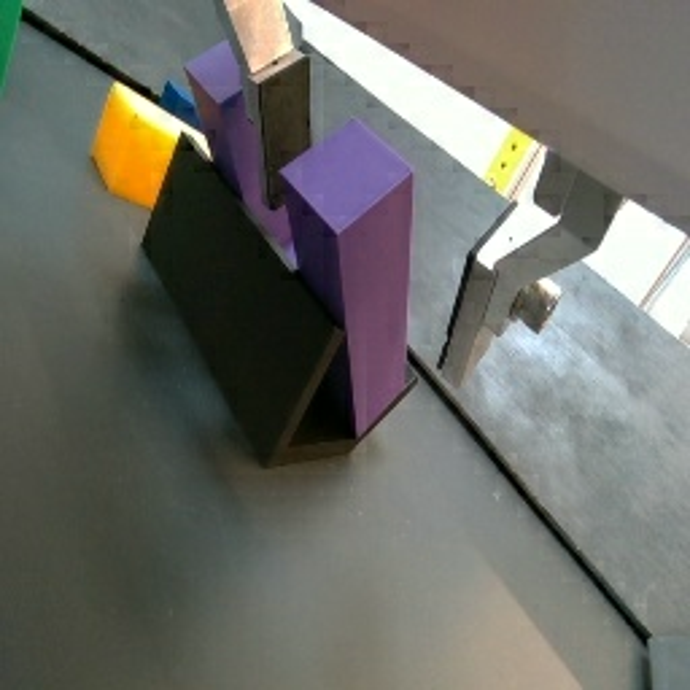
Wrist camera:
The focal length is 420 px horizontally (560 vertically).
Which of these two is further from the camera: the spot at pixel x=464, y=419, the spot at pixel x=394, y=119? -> spot at pixel x=394, y=119
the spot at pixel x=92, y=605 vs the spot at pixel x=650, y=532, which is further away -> spot at pixel x=650, y=532
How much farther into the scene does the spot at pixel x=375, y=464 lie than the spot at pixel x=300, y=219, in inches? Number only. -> 3.0
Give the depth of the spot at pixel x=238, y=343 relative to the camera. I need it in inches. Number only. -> 6.6
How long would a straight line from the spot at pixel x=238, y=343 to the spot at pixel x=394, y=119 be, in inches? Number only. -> 17.6
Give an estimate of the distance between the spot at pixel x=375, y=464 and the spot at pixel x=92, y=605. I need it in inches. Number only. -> 5.6
